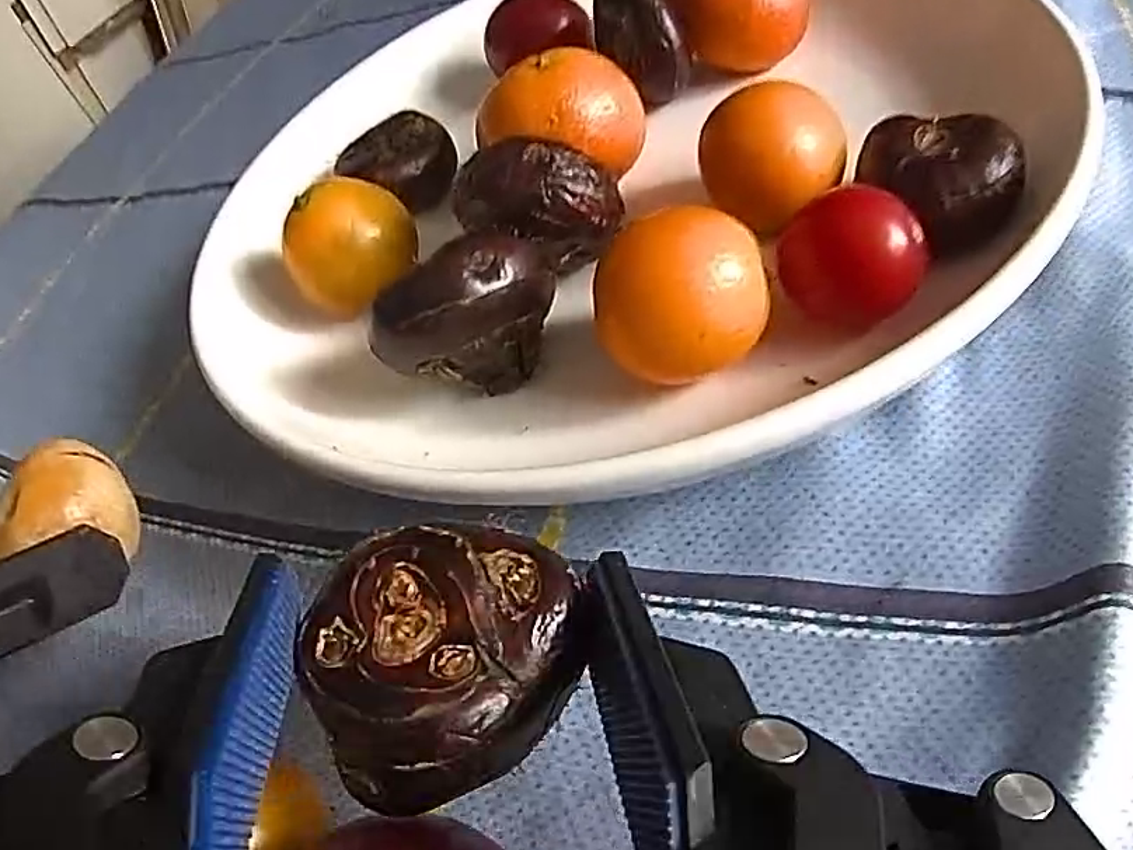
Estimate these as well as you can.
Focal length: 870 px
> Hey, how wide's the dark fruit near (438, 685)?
Just about 4.0 centimetres.
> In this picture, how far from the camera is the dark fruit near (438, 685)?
10.5 centimetres.
